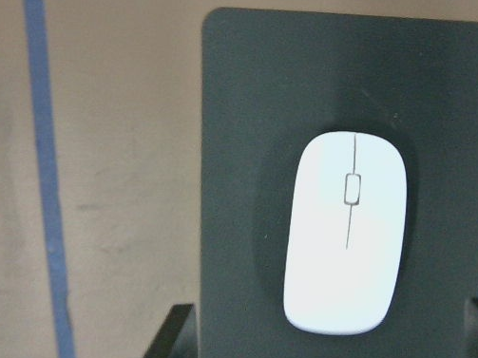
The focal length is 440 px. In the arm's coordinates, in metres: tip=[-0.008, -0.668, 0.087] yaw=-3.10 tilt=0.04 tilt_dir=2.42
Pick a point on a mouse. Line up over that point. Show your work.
Mouse: at (347, 222)
Where the gripper would land: (317, 253)
Error right in the image ≈ 0.015 m
Error up in the image ≈ 0.016 m
Image right, in the arm's axes = (cos(yaw), sin(yaw)) = (cos(-3.10), sin(-3.10)) = (-0.999, -0.042)
Image up, in the arm's axes = (-sin(yaw), cos(yaw)) = (0.042, -0.999)
Move = error right · image right + error up · image up = 0.015 · (-0.999, -0.042) + 0.016 · (0.042, -0.999) = (-0.014, -0.017) m
New position = tip + move = (-0.008, -0.668) + (-0.014, -0.017) = (-0.022, -0.685) m
Distance to move = √((-0.014)² + (-0.017)²) = 0.022 m
Already lined up (within 0.02 m)? 0.022 ≥ 0.02, so no
